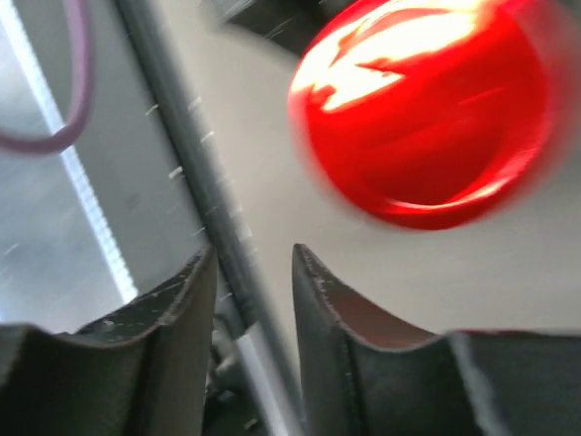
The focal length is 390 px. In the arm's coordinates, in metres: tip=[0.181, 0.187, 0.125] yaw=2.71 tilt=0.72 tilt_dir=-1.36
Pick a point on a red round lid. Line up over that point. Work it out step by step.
Red round lid: pixel (433, 101)
Going straight down, the gripper lands at: (343, 182)
Error right in the image ≈ 0.057 m
Error up in the image ≈ 0.060 m
Image right, in the arm's axes = (cos(yaw), sin(yaw)) = (cos(2.71), sin(2.71)) = (-0.908, 0.418)
Image up, in the arm's axes = (-sin(yaw), cos(yaw)) = (-0.418, -0.908)
Move = error right · image right + error up · image up = 0.057 · (-0.908, 0.418) + 0.060 · (-0.418, -0.908) = (-0.077, -0.031) m
Goal = tip + move = (0.181, 0.187) + (-0.077, -0.031) = (0.104, 0.156) m
Distance to move = √((-0.077)² + (-0.031)²) = 0.083 m
Lined up already (within 0.02 m)? 0.083 ≥ 0.02, so no
